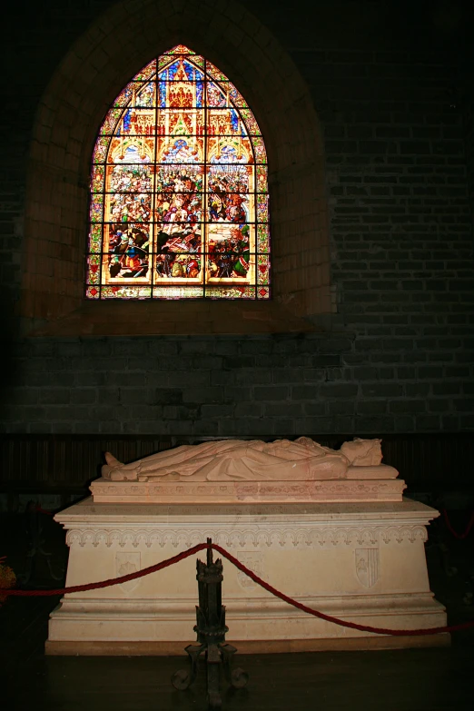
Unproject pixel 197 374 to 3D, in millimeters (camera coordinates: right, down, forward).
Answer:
(-458, 221, 6309)

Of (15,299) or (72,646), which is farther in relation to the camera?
(15,299)

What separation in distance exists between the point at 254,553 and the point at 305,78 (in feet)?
19.4

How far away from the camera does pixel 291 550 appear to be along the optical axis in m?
2.96

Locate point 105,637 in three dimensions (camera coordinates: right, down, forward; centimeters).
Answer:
(-68, 146, 280)

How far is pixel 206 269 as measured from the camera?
703 centimetres

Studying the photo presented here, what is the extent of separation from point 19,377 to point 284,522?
4389 mm

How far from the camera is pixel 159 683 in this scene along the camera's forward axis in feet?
8.15

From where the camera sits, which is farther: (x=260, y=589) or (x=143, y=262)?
(x=143, y=262)

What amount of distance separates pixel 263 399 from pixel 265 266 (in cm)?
185

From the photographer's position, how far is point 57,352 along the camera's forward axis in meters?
6.32

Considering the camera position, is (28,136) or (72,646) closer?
(72,646)

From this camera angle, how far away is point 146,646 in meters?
2.78

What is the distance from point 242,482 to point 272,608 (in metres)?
0.68

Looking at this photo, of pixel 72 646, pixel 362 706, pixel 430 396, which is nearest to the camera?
pixel 362 706

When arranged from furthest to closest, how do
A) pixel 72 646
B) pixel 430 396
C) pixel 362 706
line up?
pixel 430 396, pixel 72 646, pixel 362 706

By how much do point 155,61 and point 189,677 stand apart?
7475 millimetres

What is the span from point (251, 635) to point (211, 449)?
3.39ft

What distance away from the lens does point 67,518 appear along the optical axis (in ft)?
9.55

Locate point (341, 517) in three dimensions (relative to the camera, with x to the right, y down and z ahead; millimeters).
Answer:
(569, 877, 2949)

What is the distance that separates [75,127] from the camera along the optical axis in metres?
6.99

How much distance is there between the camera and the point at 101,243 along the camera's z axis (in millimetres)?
7062

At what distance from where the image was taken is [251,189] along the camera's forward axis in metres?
7.26
